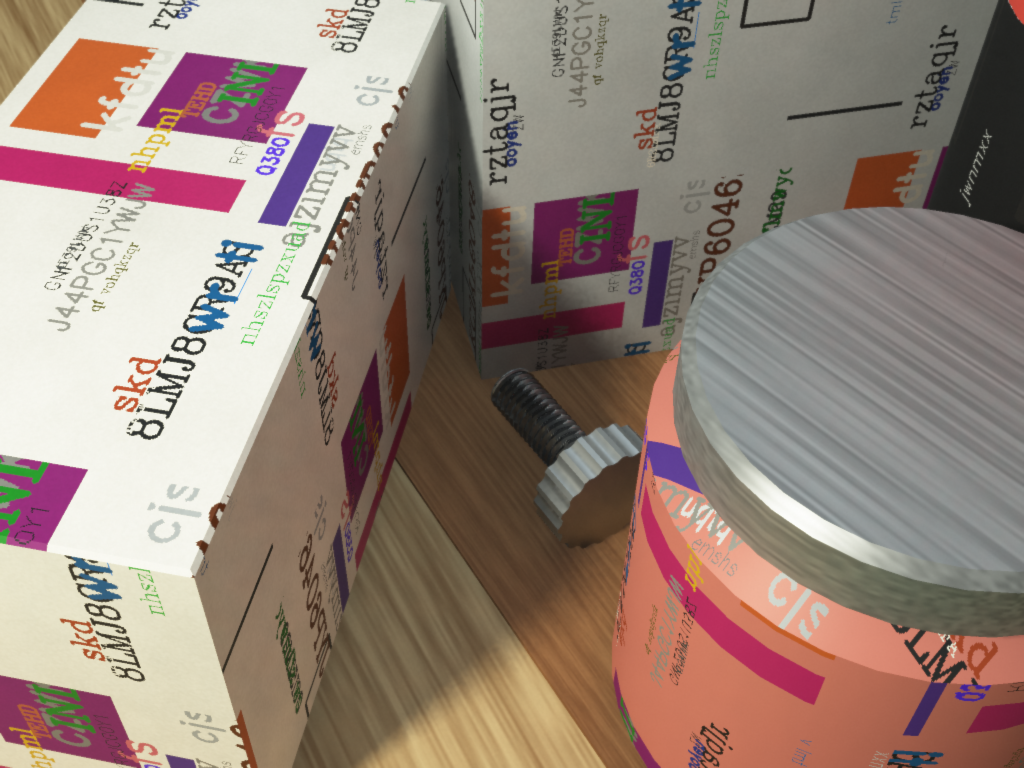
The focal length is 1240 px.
Prompt: From where the camera sits, does the bolt at x=580, y=467 lie nearer than the spot at pixel x=824, y=563? (Y/N)
Response: N

Prompt: From where the camera sits, does the spot at pixel x=489, y=368 lie nearer than the spot at pixel x=489, y=12? (Y/N)
Response: N

Prompt: From where the camera sits, does the spot at pixel x=378, y=141 lie nearer than the spot at pixel x=466, y=157? (Y/N)
Response: Y

Prompt: How far into the scene is the spot at pixel x=357, y=76, counting from the camera?
Response: 25.4 centimetres

Prompt: The spot at pixel x=357, y=76 and the bolt at x=580, y=467: distance?
Response: 9.4 centimetres

Prompt: what is distance of the spot at pixel x=340, y=393 to the camera
Response: 23.6 centimetres

Prompt: what is distance between the spot at pixel x=340, y=393 and the spot at pixel x=378, y=141
Response: 4.9 centimetres

